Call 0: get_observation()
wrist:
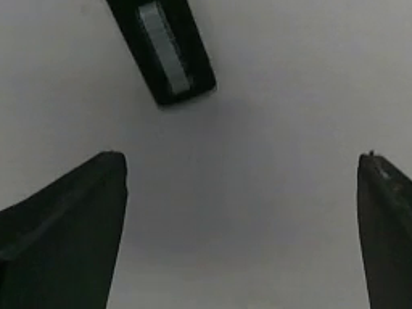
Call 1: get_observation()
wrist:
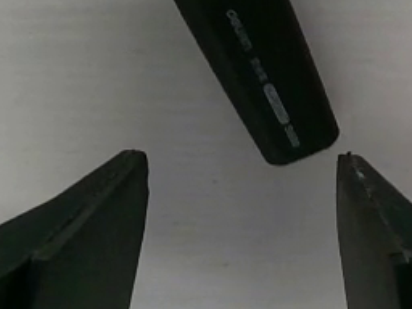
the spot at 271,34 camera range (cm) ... 16.0
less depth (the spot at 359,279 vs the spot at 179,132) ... spot at 359,279
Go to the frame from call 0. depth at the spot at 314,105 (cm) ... 24.4
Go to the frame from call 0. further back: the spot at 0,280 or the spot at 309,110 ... spot at 309,110
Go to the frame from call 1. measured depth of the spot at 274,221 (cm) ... 21.3
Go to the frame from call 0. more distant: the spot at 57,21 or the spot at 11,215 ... spot at 57,21
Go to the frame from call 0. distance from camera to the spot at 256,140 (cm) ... 25.0
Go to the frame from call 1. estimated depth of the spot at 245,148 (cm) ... 19.6
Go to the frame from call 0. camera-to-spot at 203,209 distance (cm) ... 26.2
